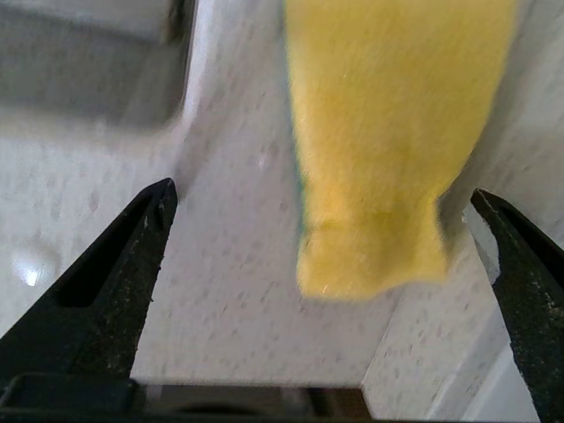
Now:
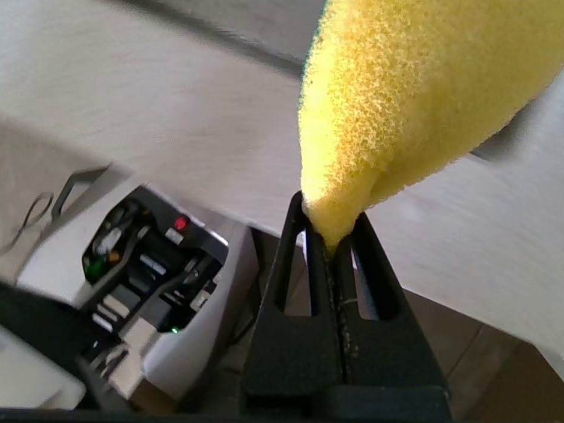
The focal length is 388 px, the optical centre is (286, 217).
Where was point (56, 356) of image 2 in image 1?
out of view
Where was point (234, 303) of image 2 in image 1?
hidden
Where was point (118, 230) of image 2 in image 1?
out of view
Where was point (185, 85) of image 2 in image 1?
out of view
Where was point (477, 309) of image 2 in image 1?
[217, 360]
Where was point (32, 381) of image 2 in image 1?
out of view
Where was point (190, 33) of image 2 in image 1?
out of view
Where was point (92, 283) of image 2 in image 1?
out of view
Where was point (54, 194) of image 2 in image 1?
out of view
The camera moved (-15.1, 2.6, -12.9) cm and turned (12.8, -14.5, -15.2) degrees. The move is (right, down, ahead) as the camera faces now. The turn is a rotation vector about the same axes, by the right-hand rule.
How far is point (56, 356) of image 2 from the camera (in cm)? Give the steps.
Same point in image 1: out of view, so can't triangulate
Estimated depth ≈ 40.0 cm
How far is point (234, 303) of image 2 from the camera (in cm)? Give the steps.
Same point in image 1: hidden, so can't triangulate
Estimated depth ≈ 107.1 cm
